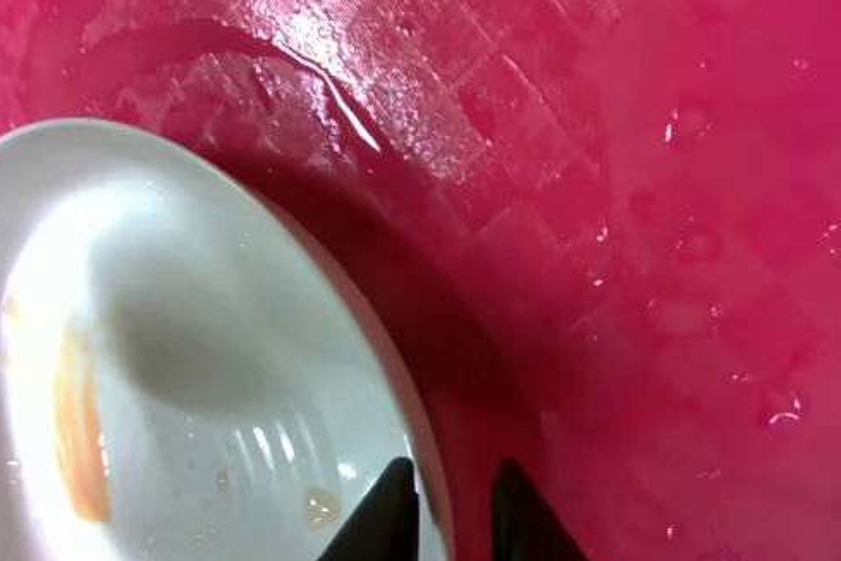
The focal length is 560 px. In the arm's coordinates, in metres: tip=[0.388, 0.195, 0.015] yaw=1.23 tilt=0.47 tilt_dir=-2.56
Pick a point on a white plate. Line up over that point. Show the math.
White plate: pixel (98, 245)
Where the gripper would land: (495, 431)
Gap right in the picture ≈ -0.106 m
Gap up in the picture ≈ 0.035 m
Picture right, in the arm's axes = (cos(yaw), sin(yaw)) = (cos(1.23), sin(1.23)) = (0.334, 0.942)
Picture up, in the arm's axes = (-sin(yaw), cos(yaw)) = (-0.942, 0.334)
Move = gap right * picture right + gap up * picture up = -0.106 * (0.334, 0.942) + 0.035 * (-0.942, 0.334) = (-0.068, -0.088) m
Target = tip + move = (0.388, 0.195) + (-0.068, -0.088) = (0.320, 0.107) m
Distance to move = sqrt((-0.068)^2 + (-0.088)^2) = 0.111 m
Lined up to begin with (within 0.02 m)? 0.111 >= 0.02, so no
